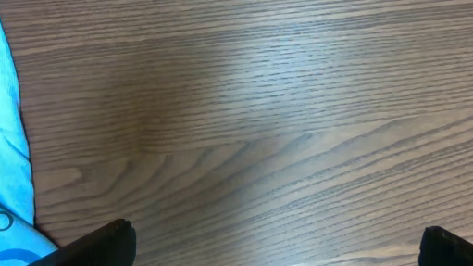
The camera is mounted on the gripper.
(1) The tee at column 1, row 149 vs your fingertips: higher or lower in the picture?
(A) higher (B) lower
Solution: (A)
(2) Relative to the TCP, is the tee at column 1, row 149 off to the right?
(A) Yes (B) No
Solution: (B)
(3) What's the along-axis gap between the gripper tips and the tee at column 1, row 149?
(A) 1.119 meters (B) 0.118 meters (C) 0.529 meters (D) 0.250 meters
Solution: (B)
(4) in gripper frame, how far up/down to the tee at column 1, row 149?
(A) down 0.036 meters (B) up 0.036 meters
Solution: (A)
